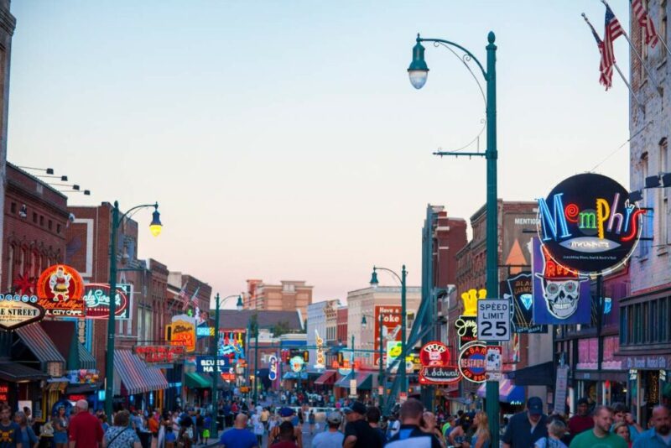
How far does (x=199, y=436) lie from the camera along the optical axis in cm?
5772

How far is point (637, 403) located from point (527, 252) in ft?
89.6

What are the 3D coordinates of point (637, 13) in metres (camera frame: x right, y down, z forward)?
(6.91, -4.82, 27.97)

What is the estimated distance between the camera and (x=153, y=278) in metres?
78.8

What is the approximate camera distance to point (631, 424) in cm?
1781

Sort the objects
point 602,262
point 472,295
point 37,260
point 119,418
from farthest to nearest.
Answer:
point 472,295
point 37,260
point 602,262
point 119,418

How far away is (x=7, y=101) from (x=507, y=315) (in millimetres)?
25960

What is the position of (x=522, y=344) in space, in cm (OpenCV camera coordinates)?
(814, 525, 5344)

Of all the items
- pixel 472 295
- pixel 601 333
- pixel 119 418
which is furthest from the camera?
pixel 472 295

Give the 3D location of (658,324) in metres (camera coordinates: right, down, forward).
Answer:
(7.89, 2.44, 29.86)

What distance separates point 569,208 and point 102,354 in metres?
36.8

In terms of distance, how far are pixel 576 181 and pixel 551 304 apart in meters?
7.72

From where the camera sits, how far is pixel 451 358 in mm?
76938

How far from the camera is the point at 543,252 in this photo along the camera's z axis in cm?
3753

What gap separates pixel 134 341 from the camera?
6925 centimetres

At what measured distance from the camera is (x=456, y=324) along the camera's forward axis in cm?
5319

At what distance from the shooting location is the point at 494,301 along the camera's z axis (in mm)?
20094

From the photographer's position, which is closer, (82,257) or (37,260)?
(37,260)

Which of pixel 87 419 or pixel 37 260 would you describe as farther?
pixel 37 260

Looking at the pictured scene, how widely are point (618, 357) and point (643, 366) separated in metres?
4.26

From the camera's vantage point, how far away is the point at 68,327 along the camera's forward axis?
150 feet

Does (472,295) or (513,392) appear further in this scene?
(472,295)

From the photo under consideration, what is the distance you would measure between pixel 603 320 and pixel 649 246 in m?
7.10
